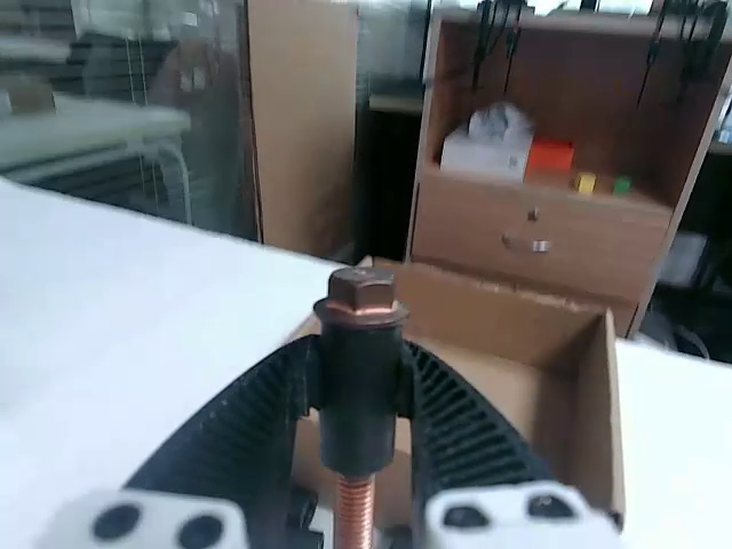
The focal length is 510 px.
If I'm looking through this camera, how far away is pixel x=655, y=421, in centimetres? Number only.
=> 32.3
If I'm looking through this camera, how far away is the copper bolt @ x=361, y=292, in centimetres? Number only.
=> 12.1
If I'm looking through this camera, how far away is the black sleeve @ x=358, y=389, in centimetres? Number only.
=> 12.6
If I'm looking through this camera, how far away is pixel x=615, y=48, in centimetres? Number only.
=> 147.3
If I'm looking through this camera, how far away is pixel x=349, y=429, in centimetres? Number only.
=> 13.0
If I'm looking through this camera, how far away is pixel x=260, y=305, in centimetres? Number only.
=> 39.6
